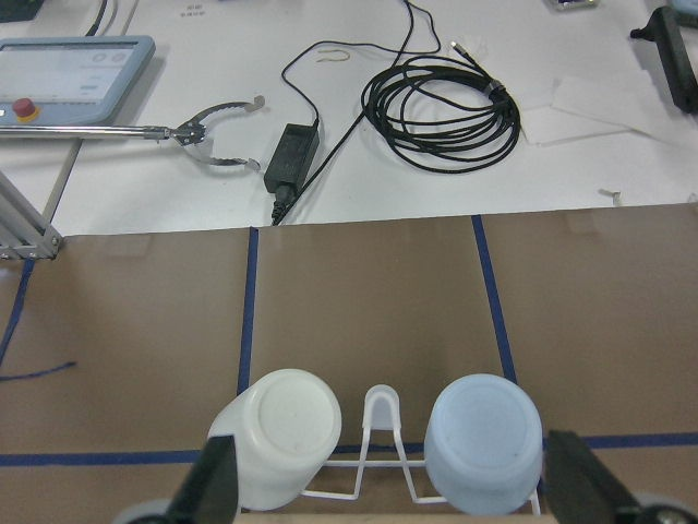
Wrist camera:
In this image, the depth of point (578,408) is roughly 0.424 meters.
In this image, the depth of point (284,285) is roughly 0.510 meters.
In this image, the depth of point (388,129) is roughly 0.717 meters.
In this image, the depth of point (241,254) is roughly 0.533 meters.
In this image, the depth of point (52,189) is roughly 0.707 meters.
In this image, the depth of point (155,237) is roughly 0.553 meters.
From point (388,129) to point (241,254) it is 0.307 meters.
